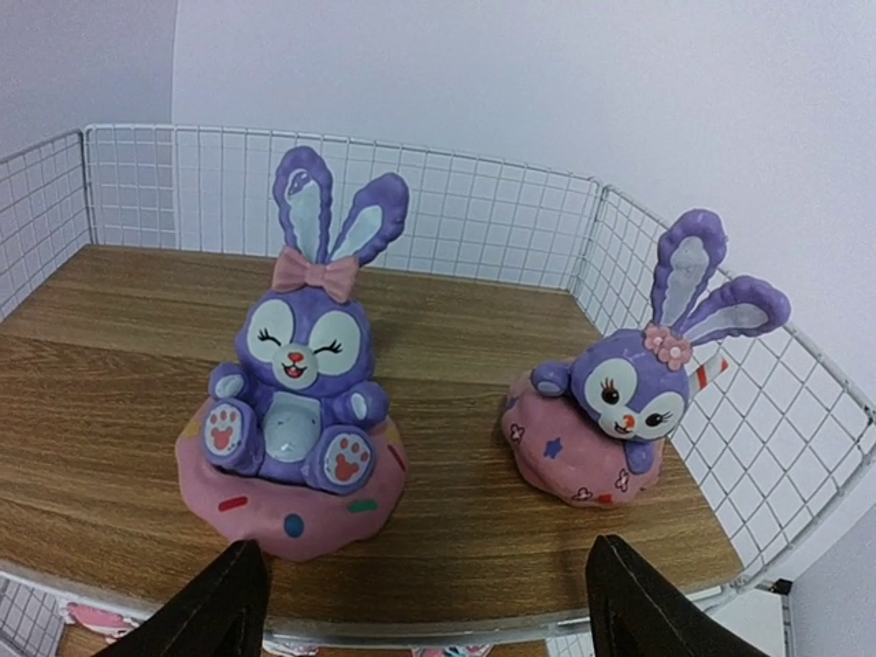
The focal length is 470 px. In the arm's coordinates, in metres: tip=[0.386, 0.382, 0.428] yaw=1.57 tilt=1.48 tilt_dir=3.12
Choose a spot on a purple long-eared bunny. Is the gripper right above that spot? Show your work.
Purple long-eared bunny: at (293, 414)
Spot straight below the gripper: (414, 602)
Error right in the image ≈ -0.033 m
Error up in the image ≈ 0.029 m
Image right, in the arm's axes = (cos(yaw), sin(yaw)) = (cos(1.57), sin(1.57)) = (0.001, 1.000)
Image up, in the arm's axes = (-sin(yaw), cos(yaw)) = (-1.000, 0.001)
Move = error right × image right + error up × image up = -0.033 × (0.001, 1.000) + 0.029 × (-1.000, 0.001) = (-0.029, -0.033) m
Target = tip + move = (0.386, 0.382) + (-0.029, -0.033) = (0.357, 0.349) m
Distance to move = √((-0.029)² + (-0.033)²) = 0.044 m
Lined up (within 0.02 m)? 0.044 ≥ 0.02, so no
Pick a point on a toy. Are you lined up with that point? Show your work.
Toy: at (589, 420)
Spot straight below the gripper: (414, 602)
Error right in the image ≈ 0.045 m
Error up in the image ≈ 0.040 m
Image right, in the arm's axes = (cos(yaw), sin(yaw)) = (cos(1.57), sin(1.57)) = (0.001, 1.000)
Image up, in the arm's axes = (-sin(yaw), cos(yaw)) = (-1.000, 0.001)
Move = error right × image right + error up × image up = 0.045 × (0.001, 1.000) + 0.040 × (-1.000, 0.001) = (-0.040, 0.045) m
Target = tip + move = (0.386, 0.382) + (-0.040, 0.045) = (0.346, 0.427) m
Distance to move = √((-0.040)² + 0.045²) = 0.060 m
Lined up (within 0.02 m)? 0.060 ≥ 0.02, so no
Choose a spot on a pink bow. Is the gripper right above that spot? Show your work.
Pink bow: at (296, 273)
Spot straight below the gripper: (414, 602)
Error right in the image ≈ -0.039 m
Error up in the image ≈ 0.055 m
Image right, in the arm's axes = (cos(yaw), sin(yaw)) = (cos(1.57), sin(1.57)) = (0.001, 1.000)
Image up, in the arm's axes = (-sin(yaw), cos(yaw)) = (-1.000, 0.001)
Move = error right × image right + error up × image up = -0.039 × (0.001, 1.000) + 0.055 × (-1.000, 0.001) = (-0.055, -0.039) m
Target = tip + move = (0.386, 0.382) + (-0.055, -0.039) = (0.331, 0.343) m
Distance to move = √((-0.055)² + (-0.039)²) = 0.067 m
Lined up (within 0.02 m)? 0.067 ≥ 0.02, so no
